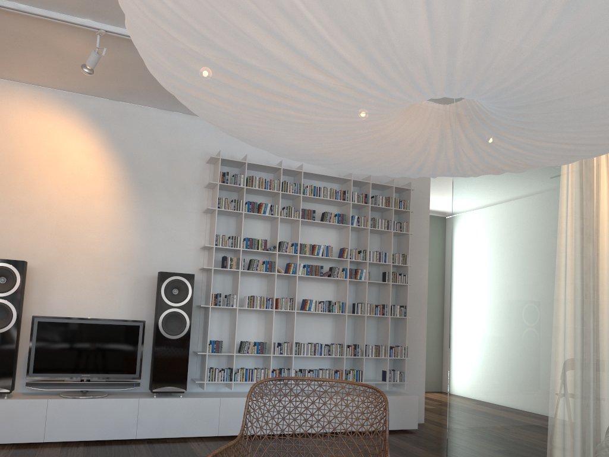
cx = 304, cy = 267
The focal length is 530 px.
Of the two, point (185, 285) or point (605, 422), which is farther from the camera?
point (185, 285)

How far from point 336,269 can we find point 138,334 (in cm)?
187

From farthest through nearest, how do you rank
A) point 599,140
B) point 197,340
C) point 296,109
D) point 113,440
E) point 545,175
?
point 197,340, point 113,440, point 545,175, point 599,140, point 296,109

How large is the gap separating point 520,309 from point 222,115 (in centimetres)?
181

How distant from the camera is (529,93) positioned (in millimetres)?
1017

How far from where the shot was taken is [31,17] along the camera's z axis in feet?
10.8

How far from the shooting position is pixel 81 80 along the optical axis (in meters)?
4.14

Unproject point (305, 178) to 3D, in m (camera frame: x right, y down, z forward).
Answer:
(0.01, -0.87, 5.13)

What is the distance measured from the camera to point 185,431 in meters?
4.19

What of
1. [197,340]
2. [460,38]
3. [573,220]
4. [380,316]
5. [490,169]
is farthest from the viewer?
[380,316]

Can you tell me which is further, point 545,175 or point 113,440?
point 113,440

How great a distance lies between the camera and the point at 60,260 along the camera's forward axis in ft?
14.0

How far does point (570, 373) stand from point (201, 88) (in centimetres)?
190

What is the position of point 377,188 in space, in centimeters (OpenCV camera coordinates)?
(75, -81, 538)

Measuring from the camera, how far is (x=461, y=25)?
32.1 inches

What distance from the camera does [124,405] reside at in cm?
404

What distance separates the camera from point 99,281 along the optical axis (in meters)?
4.37

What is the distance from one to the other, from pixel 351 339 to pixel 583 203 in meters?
3.22

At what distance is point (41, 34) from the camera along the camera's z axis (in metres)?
3.49

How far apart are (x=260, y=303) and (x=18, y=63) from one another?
104 inches

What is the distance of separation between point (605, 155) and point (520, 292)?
2.32 ft

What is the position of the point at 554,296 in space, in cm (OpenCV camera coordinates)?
(110, 13, 232)

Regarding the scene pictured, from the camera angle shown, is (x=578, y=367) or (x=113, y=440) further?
(x=113, y=440)
